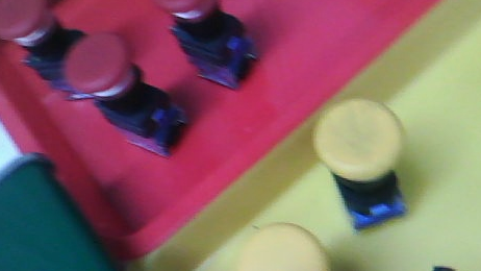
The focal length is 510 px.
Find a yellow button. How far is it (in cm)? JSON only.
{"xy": [282, 266], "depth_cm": 20.4}
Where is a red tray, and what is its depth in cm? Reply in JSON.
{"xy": [324, 3], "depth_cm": 34.9}
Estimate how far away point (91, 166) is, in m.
0.34
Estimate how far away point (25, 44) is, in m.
0.31
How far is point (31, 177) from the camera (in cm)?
26.1
